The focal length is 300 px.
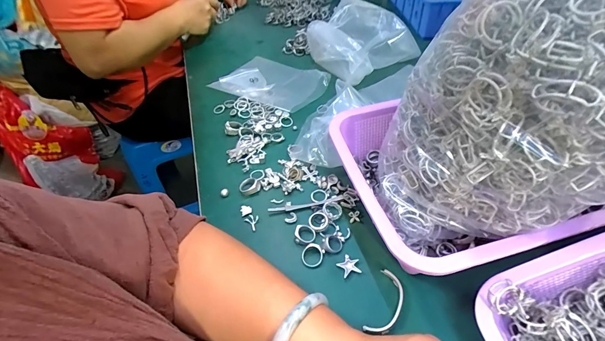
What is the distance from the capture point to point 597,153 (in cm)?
18.8

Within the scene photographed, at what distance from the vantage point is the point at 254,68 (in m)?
0.621

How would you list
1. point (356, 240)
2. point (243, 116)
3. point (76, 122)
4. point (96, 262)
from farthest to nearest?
point (76, 122) > point (243, 116) > point (356, 240) > point (96, 262)

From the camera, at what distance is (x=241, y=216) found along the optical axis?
0.379m

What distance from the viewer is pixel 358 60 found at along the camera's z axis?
0.510m

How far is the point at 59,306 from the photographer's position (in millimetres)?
156

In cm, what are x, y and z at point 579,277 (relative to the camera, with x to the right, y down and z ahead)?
(22.6, 8.7, 24.6)

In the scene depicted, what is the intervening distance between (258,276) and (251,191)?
155 mm

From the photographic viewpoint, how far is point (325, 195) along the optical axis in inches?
15.50

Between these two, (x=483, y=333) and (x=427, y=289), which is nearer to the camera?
(x=483, y=333)

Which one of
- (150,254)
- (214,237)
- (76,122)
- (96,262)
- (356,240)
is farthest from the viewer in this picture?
(76,122)

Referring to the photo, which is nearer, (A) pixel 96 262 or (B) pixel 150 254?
(A) pixel 96 262

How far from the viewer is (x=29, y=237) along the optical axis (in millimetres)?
154

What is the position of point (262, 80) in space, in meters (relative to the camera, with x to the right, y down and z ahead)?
(-0.079, -0.177, 0.597)

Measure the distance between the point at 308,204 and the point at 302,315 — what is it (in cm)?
17.1

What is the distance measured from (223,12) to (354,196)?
0.665 meters

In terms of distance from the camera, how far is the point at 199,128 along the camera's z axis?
0.512 metres

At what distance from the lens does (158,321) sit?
0.211m

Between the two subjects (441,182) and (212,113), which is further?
(212,113)

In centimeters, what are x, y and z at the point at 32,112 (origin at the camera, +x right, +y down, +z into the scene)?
(-102.8, -22.1, 115.1)

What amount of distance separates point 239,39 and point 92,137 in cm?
102.3

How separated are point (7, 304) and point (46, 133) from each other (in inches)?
53.21

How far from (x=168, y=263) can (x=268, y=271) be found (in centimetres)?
8.3
